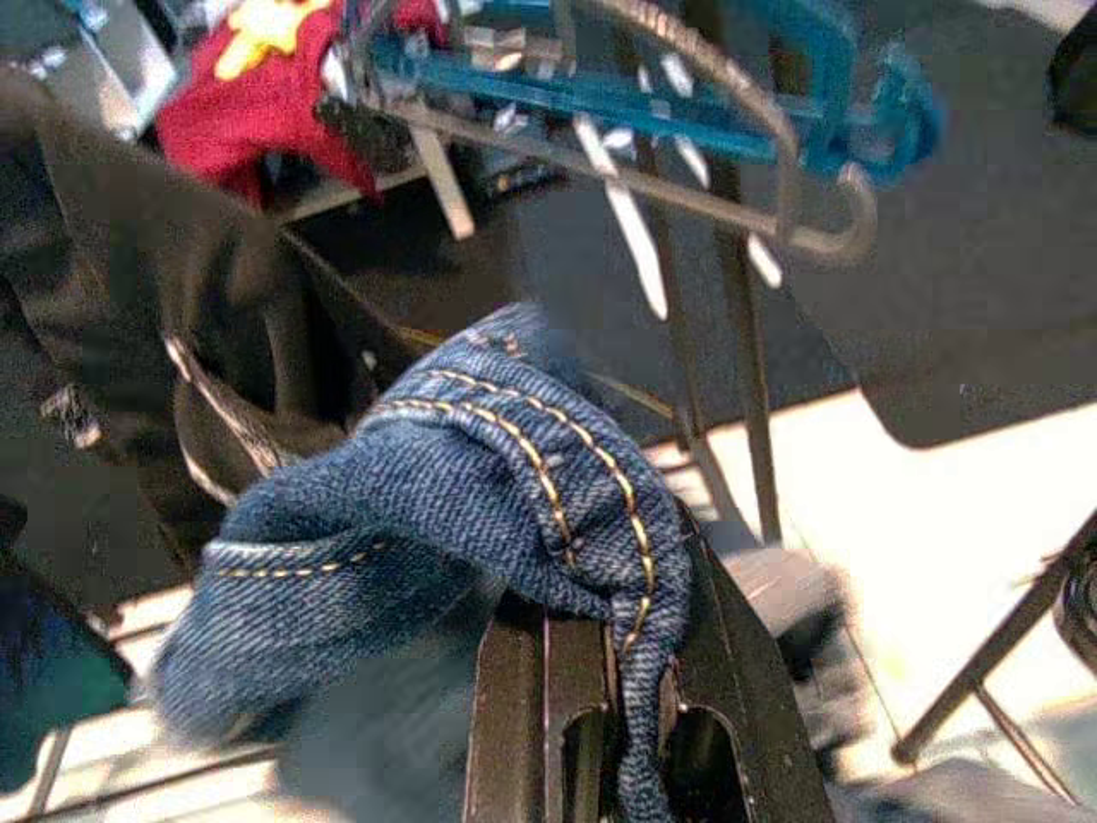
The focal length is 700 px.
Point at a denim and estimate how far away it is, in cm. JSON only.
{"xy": [485, 463], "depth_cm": 7.4}
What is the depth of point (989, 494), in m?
0.85
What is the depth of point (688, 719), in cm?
6.5
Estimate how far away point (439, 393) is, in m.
0.08
